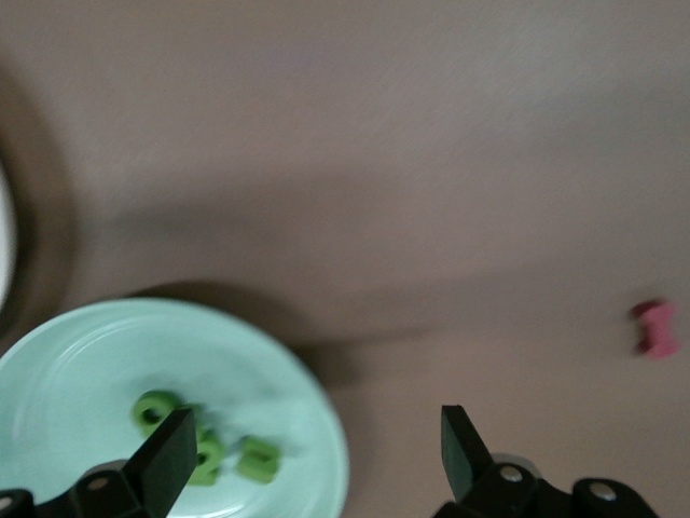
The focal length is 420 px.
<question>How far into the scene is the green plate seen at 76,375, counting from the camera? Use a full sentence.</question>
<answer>Looking through the camera, the green plate seen at 76,375 is about 22.6 centimeters away.</answer>
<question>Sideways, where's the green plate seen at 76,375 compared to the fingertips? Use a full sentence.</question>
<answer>Laterally, the green plate seen at 76,375 lies away from the gripper tips by 13.7 centimeters left.</answer>
